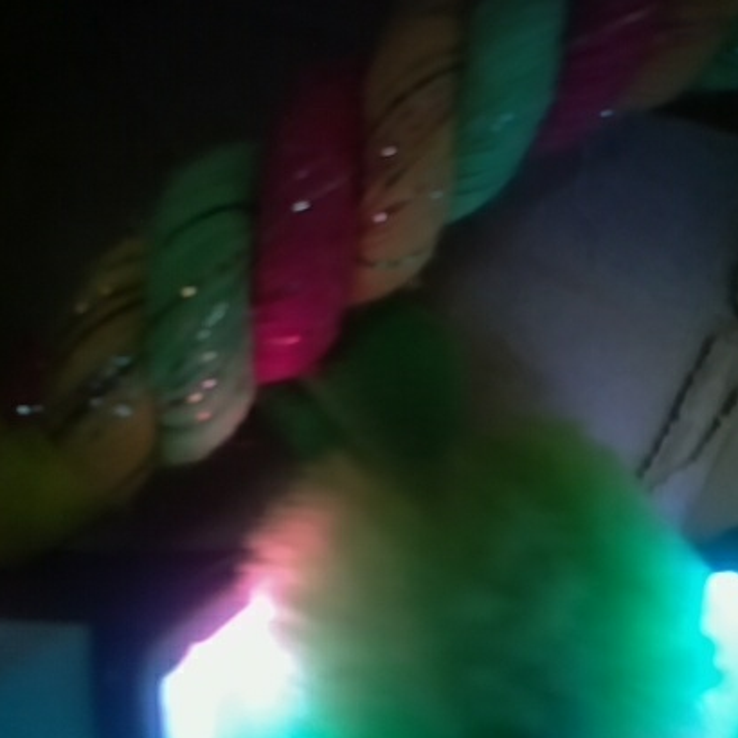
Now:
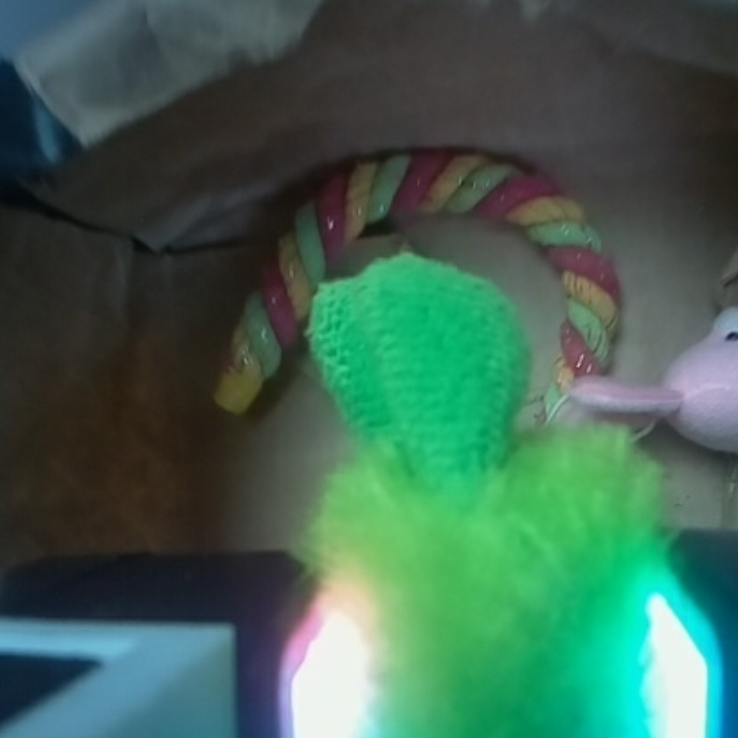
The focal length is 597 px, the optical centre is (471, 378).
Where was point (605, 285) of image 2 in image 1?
out of view
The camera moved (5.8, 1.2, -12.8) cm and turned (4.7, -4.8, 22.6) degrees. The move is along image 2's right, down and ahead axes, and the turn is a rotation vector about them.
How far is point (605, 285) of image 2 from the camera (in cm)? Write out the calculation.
Same point in image 1: out of view, so can't triangulate
Depth ≈ 19.1 cm
